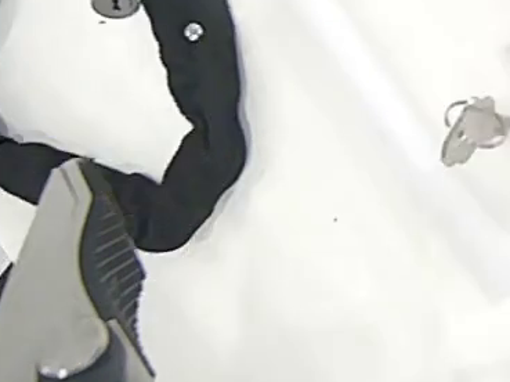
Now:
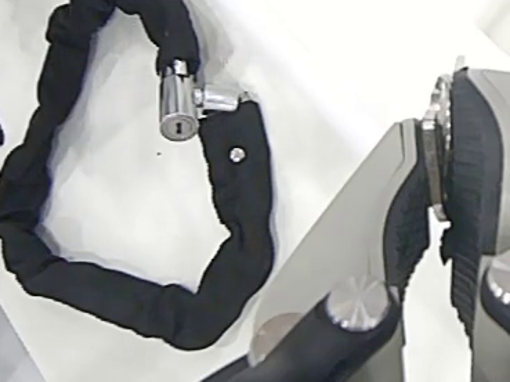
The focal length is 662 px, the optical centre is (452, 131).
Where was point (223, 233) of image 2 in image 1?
[184, 124]
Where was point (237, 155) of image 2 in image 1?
[193, 32]
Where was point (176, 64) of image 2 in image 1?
out of view
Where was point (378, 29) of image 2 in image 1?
out of view
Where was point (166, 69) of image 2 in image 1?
out of view
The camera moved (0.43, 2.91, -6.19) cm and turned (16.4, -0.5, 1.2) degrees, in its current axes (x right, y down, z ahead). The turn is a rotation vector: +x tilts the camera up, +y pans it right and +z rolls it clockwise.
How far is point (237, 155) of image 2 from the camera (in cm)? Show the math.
Same point in image 1: (193, 32)
Lens distortion: small
With the camera's turn undone = (193, 32) rotated by (-16.4, 0.5, -1.2) degrees = (200, 228)
Parallax in y = 228 − 155 = 73 px
Pixels from centre = 228 − 131 = 97 px
Depth = (focal length × move down − pixels from centre × move ahead) ÷ parallax = (662 × 2.91 − 97 × (-6.19)) ÷ 73 = (1926.42 − (-600.43)) ÷ 73 = 2526.85 ÷ 73 = 34.6 cm
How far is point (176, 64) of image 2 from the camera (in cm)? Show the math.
Same point in image 1: out of view, so can't triangulate
Estimated depth ≈ 35.2 cm
